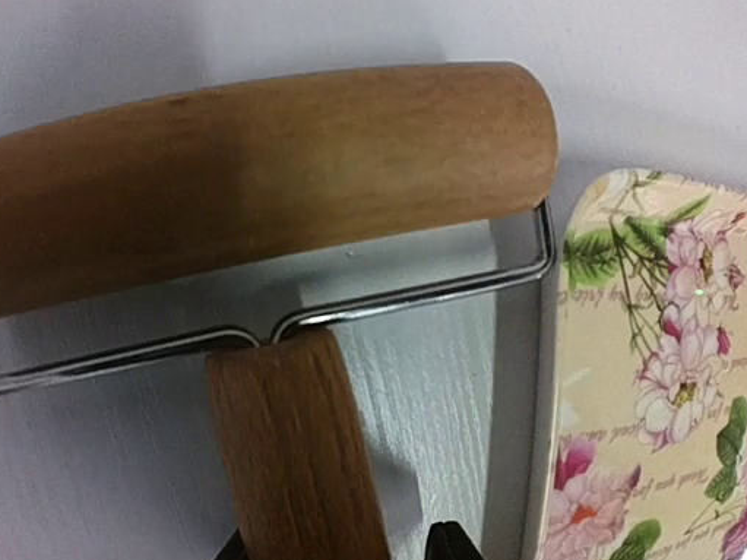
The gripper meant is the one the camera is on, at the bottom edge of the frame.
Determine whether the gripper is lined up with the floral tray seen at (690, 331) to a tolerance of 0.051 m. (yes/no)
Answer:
no
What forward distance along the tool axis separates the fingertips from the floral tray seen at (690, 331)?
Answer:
Still 4.3 cm.
